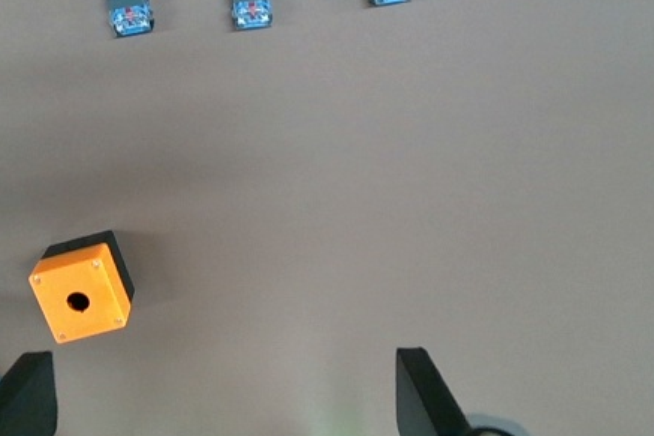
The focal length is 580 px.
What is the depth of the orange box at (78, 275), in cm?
58.0
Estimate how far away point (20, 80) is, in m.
0.547
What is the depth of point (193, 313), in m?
0.633
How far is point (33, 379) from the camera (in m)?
0.135
